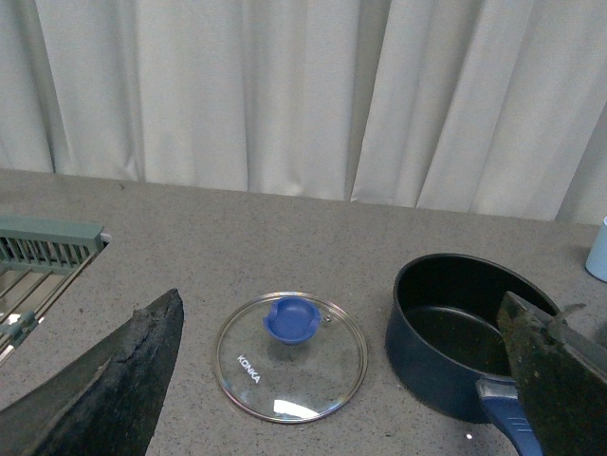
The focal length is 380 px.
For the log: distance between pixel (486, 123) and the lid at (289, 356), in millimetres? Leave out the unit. 485
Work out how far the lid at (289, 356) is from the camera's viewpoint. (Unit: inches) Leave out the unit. 16.4
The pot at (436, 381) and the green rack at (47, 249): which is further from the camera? green rack
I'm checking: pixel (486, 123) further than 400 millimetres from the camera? Yes.
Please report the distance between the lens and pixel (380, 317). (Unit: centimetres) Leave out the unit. 47.9
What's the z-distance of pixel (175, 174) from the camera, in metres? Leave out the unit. 0.728
